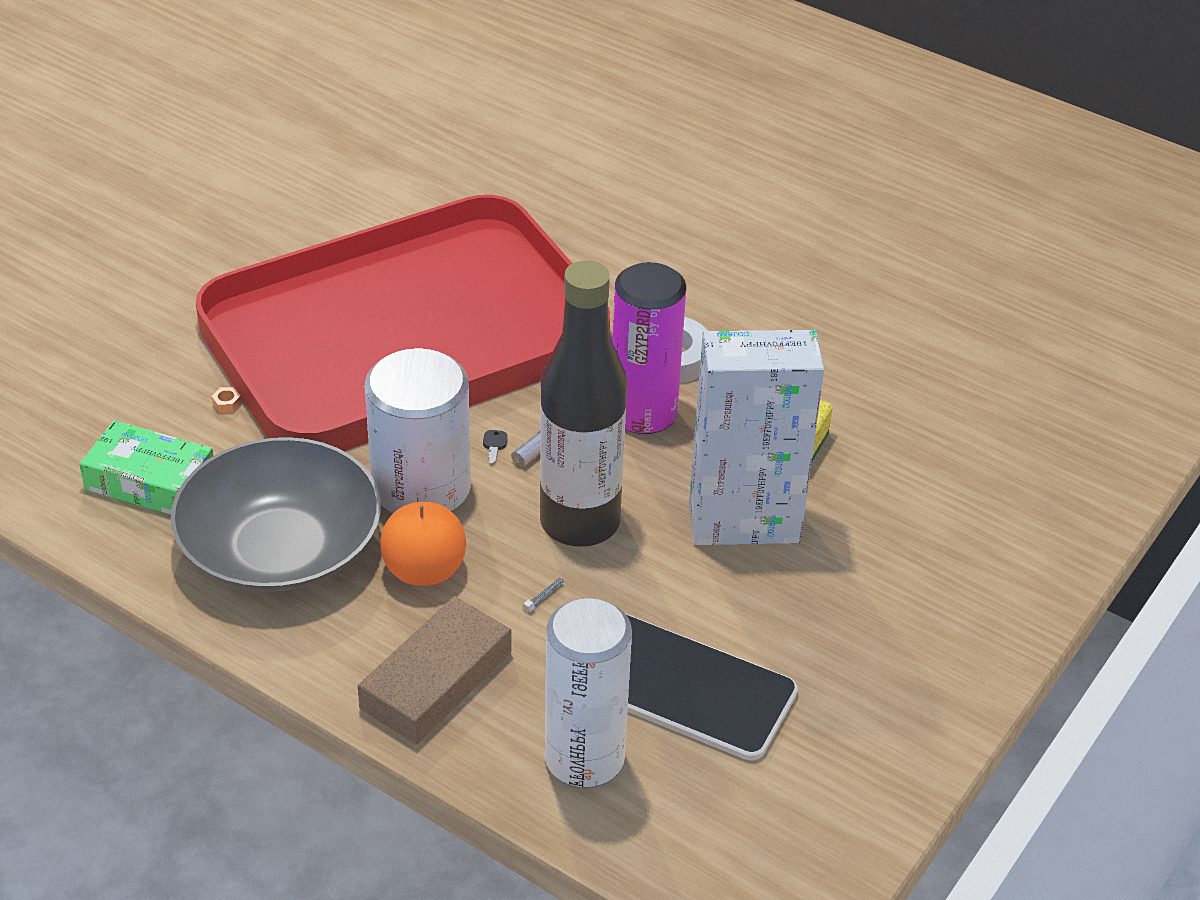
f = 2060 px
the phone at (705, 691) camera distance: 1.4 m.
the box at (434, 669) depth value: 1.4 m.
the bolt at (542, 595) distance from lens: 1.5 m.
